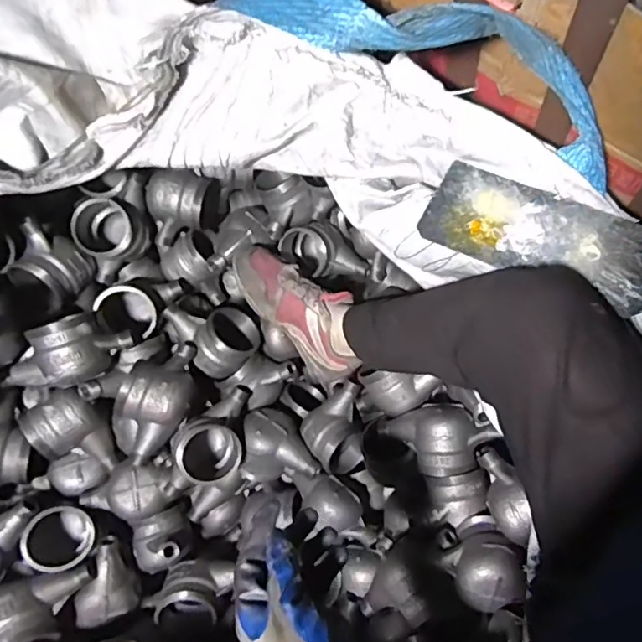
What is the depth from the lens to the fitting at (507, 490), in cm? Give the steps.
Edges: (488, 446), (523, 547)
Physical span across the view ≈ 12.2 cm
Span in the image = sqrt((523 - 488)^2 + (547 - 446)^2) = 107 px
Focal length ≈ 530 px
Distance = focal length * physical span / span in the image = 530 * 12.2 / 107 = 60.4 cm
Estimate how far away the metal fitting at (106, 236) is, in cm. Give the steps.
Edges: (80, 203), (132, 260)
Physical span across the view ≈ 11.1 cm
Span in the image = sqrt((132 - 80)^2 + (260 - 203)^2) = 77 px
Distance = focal length * physical span / span in the image = 530 * 11.1 / 77 = 76.4 cm
